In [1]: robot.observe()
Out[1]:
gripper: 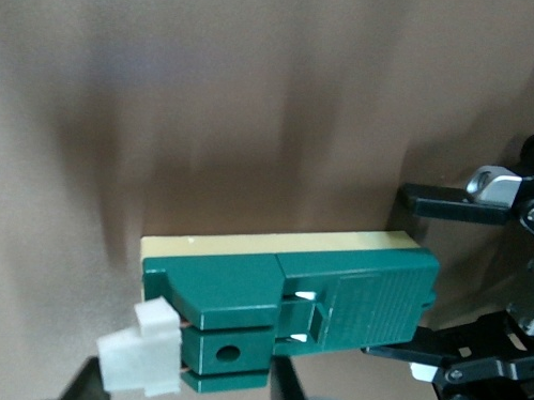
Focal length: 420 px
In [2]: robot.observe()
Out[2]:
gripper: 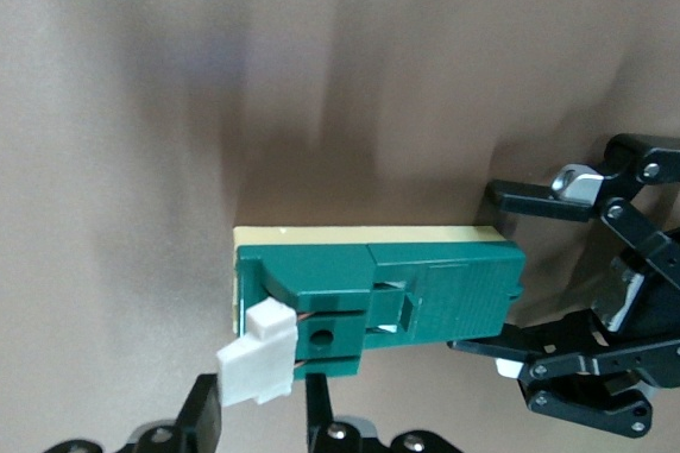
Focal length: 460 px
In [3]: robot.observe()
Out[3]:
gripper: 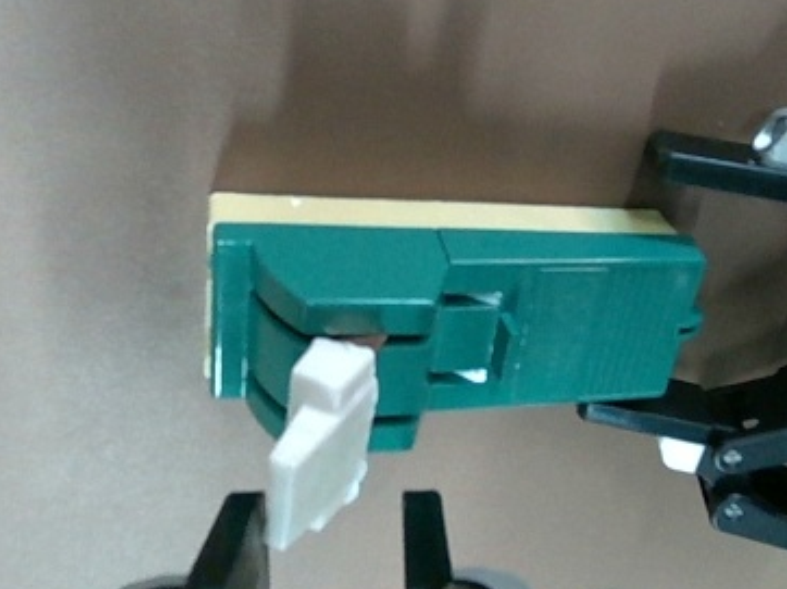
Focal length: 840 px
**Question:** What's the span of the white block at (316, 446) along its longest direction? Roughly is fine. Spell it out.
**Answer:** four centimetres

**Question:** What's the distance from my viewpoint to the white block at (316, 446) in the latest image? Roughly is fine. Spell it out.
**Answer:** fifteen centimetres

